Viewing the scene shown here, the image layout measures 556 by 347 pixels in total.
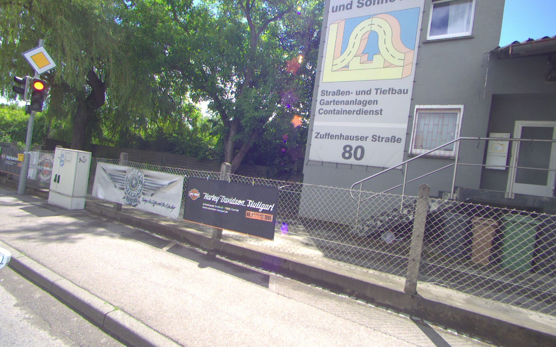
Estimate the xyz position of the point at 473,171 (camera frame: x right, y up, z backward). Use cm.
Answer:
(511, 24, -753)

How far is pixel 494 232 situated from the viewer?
5.75 m

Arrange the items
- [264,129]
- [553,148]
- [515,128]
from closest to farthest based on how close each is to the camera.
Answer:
1. [515,128]
2. [553,148]
3. [264,129]

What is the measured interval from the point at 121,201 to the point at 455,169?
841cm

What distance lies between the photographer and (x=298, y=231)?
724cm

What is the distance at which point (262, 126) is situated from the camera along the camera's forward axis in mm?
14474

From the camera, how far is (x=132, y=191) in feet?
20.0

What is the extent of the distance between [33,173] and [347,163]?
9.49m

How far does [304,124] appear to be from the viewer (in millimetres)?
14194

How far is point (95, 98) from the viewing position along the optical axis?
18.4 meters

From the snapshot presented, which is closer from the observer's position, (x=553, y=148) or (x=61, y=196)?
(x=61, y=196)

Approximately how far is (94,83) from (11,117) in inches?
845

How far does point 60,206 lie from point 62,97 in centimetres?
1298

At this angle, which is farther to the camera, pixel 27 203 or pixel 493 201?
pixel 27 203

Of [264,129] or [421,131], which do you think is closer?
[421,131]

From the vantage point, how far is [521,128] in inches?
295

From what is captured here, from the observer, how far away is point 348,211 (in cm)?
907

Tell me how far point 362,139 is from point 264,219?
571 centimetres

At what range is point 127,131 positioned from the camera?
66.3 feet

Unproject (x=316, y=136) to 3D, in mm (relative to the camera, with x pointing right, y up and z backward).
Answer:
(1262, 1496, -9809)

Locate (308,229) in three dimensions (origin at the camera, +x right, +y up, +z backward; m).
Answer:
(0.78, -1.24, -7.62)

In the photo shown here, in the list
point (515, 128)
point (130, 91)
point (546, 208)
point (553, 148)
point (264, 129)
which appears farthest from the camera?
point (264, 129)

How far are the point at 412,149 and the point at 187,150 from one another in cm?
1435
